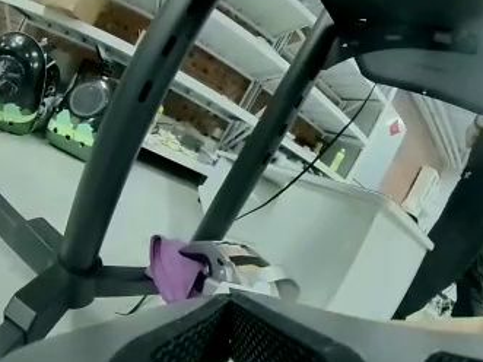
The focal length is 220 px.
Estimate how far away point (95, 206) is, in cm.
22.7
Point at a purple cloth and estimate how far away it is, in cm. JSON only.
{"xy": [177, 273], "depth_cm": 29.6}
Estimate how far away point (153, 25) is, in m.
0.187
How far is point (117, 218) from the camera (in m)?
0.681
